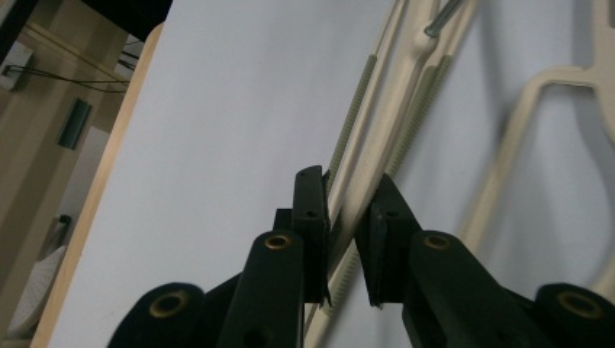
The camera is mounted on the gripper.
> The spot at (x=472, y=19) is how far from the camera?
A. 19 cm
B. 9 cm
A. 19 cm
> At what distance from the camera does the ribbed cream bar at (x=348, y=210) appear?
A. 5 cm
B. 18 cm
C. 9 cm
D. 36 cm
C. 9 cm
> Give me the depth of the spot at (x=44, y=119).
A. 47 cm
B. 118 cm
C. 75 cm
B. 118 cm
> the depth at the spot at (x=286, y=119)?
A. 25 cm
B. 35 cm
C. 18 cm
A. 25 cm
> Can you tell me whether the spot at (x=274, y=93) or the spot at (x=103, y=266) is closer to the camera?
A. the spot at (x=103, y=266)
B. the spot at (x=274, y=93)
B. the spot at (x=274, y=93)
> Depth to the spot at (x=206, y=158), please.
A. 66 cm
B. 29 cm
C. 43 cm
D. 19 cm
B. 29 cm
